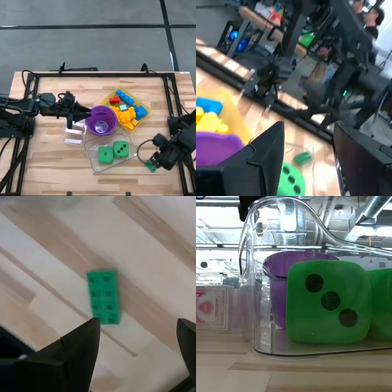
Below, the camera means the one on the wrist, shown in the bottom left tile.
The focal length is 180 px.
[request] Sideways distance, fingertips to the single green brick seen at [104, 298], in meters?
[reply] Roughly 0.032 meters to the left.
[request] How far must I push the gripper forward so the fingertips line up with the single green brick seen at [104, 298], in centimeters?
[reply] 9.4 centimeters from the fingertips.
